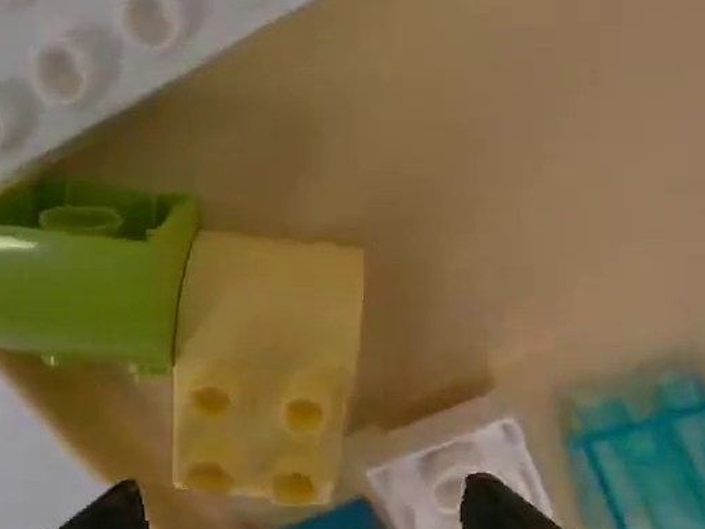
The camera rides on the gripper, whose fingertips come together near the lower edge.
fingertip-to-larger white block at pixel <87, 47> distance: 85 millimeters.
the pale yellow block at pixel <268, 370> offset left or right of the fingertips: 7 millimeters to the left.
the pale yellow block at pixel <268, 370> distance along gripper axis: 11 millimeters.
